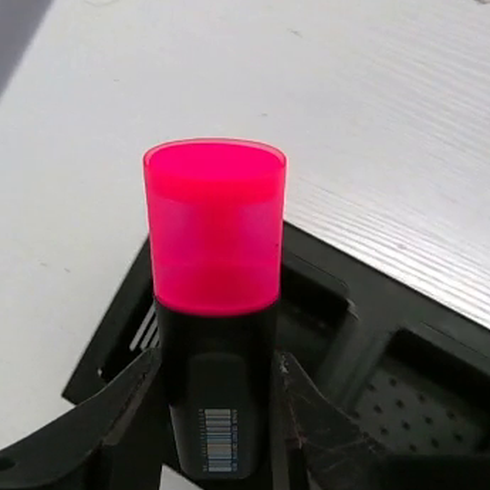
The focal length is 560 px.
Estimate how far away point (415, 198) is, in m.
0.335
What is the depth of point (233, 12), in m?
0.368
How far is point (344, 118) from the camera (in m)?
0.348
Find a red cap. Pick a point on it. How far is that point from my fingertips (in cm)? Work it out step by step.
Where the fingertips would meet: pixel (219, 363), depth ~ 14.9 cm
Red cap: pixel (213, 189), depth ~ 9.8 cm
Ahead = object depth - fingertip depth = 9.8 - 14.9 = -5.1 cm
Right of the fingertips ~ 0.1 cm
Down from the fingertips ~ -3.6 cm
Straight-line distance = sqrt(ahead**2 + right**2 + down**2) = sqrt((-5.1)**2 + 0.1**2 + (-3.6)**2) = 6.2 cm
